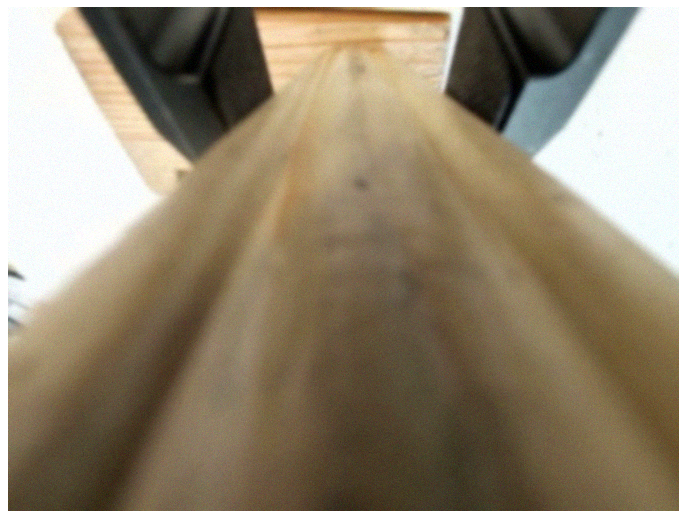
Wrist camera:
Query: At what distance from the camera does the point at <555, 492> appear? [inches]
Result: roughly 1.2 inches
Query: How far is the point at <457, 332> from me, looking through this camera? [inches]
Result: roughly 1.5 inches
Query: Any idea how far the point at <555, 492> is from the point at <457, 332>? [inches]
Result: roughly 0.7 inches
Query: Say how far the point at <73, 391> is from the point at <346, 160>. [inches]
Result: roughly 1.9 inches
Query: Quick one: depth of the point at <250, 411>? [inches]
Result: roughly 1.4 inches
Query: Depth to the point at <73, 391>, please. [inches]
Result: roughly 1.5 inches
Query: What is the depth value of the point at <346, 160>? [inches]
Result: roughly 2.2 inches
